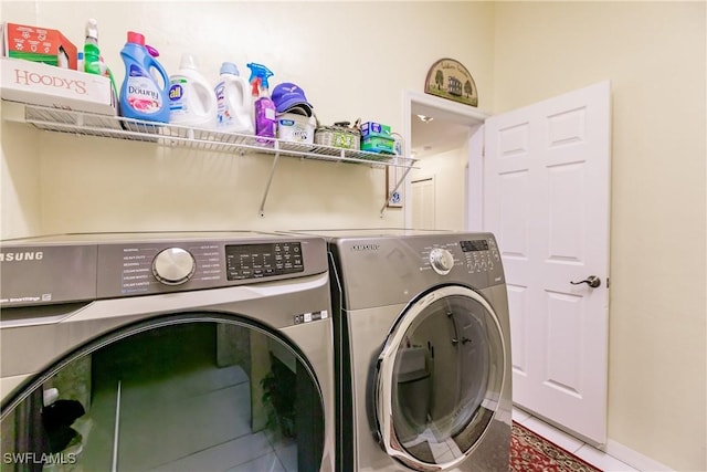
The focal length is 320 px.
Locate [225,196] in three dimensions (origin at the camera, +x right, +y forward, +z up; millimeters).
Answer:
(-530, 1314, 165)

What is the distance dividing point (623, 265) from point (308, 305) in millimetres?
1776

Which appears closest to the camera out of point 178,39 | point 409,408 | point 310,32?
point 409,408

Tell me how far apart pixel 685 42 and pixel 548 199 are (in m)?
0.87

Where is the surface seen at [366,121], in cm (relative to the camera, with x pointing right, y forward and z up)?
(7, 167, 61)

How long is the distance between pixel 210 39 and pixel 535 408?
2605 mm

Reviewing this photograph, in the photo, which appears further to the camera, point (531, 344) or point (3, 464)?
point (531, 344)

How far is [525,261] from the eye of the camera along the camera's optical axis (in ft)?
6.58

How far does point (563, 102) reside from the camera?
71.1 inches

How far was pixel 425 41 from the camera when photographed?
1898 mm

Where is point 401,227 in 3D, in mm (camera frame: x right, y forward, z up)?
(278, 1830, 51)

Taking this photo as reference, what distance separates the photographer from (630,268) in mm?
1638

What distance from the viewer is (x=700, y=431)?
142cm

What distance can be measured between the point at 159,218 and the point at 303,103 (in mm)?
696

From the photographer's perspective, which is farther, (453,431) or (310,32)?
(310,32)

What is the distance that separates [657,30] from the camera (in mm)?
1539

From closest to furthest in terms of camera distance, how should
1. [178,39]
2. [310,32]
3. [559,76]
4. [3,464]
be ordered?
[3,464]
[178,39]
[310,32]
[559,76]

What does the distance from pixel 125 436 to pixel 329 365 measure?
1.39 ft

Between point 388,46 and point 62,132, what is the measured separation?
1525mm

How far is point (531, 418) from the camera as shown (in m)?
1.98

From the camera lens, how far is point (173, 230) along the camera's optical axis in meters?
1.21

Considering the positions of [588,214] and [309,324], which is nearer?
[309,324]

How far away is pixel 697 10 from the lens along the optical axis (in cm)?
142
